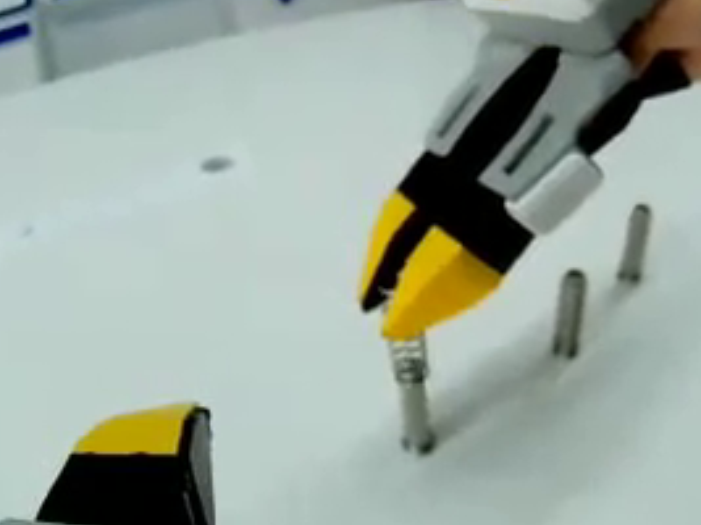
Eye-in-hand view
Q: At what distance from the camera does pixel x=413, y=481 appear in inches?
A: Looks like 10.1 in.
Q: Measure how far pixel x=127, y=1 and pixel x=413, y=481 are from each other. [inches]
A: Straight line: 40.7 in.
Q: Check which of pixel x=316, y=187 and pixel x=405, y=376 is farther from the camera.
A: That would be pixel x=316, y=187.
Q: Which of the two, pixel x=127, y=1 or pixel x=166, y=400, is further from the camera?
A: I think pixel x=127, y=1.
Q: How much distance separates the camera from pixel x=421, y=481 in inches?
A: I'd say 10.0 in.
Q: If I'm looking through this camera, how far away is pixel x=361, y=98 in inches?
A: The camera is 26.8 in from pixel x=361, y=98.
Q: Quick check: how far is pixel x=316, y=187 from pixel x=361, y=98 in inches?
A: 9.1 in
